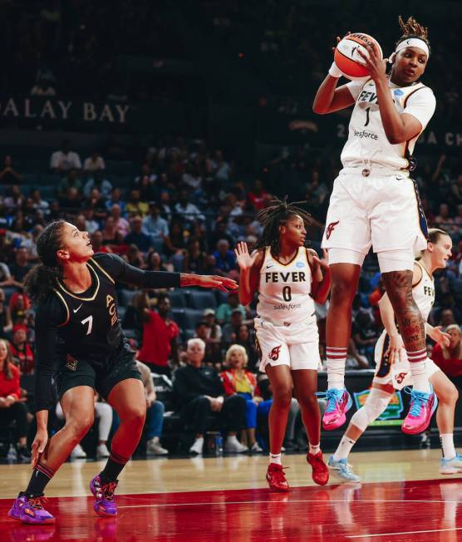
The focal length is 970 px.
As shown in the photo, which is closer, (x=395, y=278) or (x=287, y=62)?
(x=395, y=278)

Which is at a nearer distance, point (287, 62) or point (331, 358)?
point (331, 358)

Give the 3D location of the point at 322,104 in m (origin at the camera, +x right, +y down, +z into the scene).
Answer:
(0.57, -1.03, 5.98)

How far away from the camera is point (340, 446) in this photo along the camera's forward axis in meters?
7.90

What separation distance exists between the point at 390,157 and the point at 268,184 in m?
14.6

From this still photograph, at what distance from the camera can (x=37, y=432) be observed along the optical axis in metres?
5.42

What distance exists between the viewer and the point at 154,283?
6078 mm

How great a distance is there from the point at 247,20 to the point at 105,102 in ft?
17.9

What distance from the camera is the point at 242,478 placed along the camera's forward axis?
27.8ft

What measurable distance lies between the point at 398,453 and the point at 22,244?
6.31m

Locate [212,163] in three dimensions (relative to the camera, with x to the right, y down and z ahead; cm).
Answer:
(-37, -215, 1938)

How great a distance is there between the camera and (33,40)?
1970 cm

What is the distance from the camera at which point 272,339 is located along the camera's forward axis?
7758 mm

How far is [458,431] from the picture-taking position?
12.9 m

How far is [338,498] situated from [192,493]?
1.12 m

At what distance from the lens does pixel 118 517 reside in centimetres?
566

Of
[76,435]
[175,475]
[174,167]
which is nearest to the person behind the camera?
[76,435]

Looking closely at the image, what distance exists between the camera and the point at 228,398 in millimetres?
11680

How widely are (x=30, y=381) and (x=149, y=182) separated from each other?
6.62 m

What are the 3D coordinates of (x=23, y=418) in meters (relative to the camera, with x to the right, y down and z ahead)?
(-2.32, 1.65, 10.83)

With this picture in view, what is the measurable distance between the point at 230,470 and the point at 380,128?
470cm

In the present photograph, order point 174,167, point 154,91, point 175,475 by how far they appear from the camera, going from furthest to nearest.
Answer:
point 154,91 → point 174,167 → point 175,475
